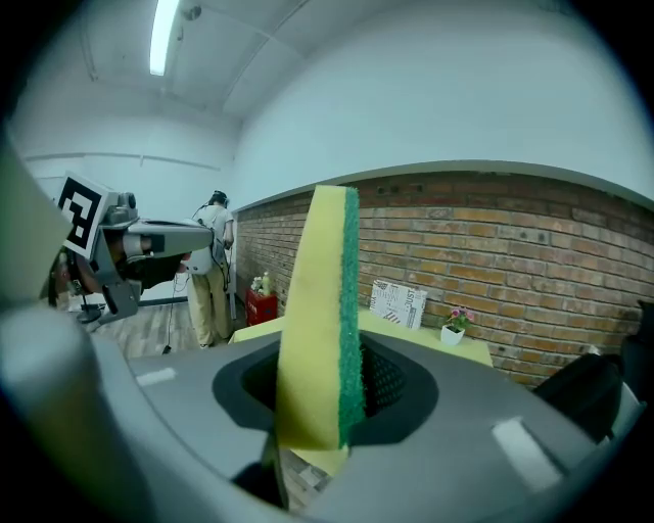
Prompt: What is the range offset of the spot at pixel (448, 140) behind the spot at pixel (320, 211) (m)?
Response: 0.289

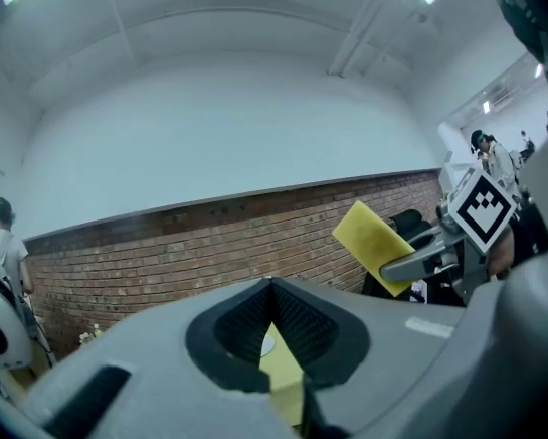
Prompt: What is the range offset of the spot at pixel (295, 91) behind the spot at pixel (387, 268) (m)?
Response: 0.892

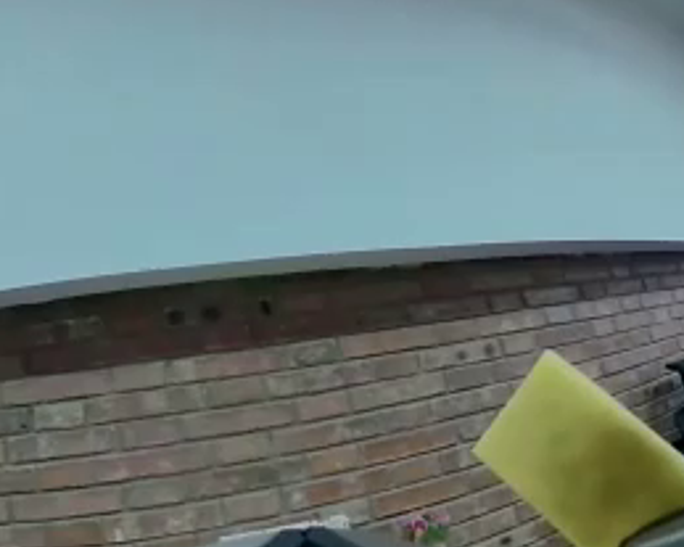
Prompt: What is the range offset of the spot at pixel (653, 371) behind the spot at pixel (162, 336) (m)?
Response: 0.393

